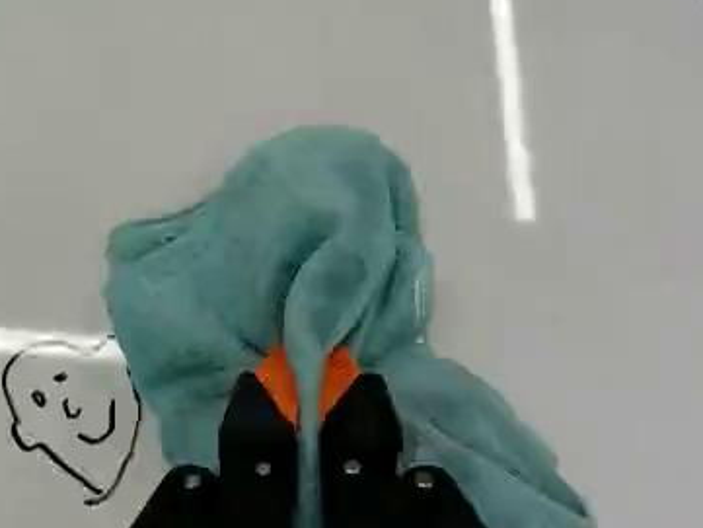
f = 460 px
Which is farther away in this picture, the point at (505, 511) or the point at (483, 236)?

point at (483, 236)

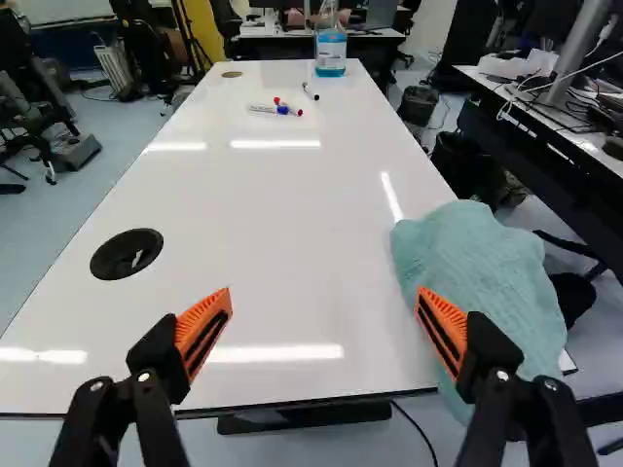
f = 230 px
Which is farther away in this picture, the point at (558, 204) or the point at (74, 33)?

point at (74, 33)

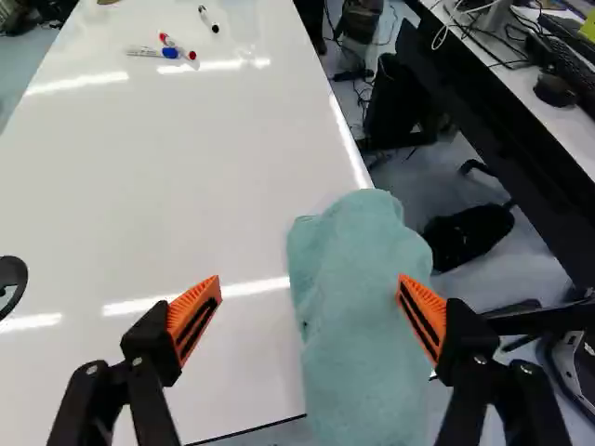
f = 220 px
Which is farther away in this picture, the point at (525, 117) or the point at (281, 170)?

point at (525, 117)

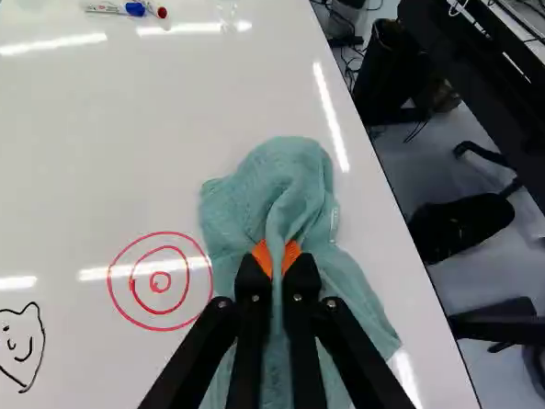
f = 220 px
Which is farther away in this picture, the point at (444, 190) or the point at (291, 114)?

point at (444, 190)

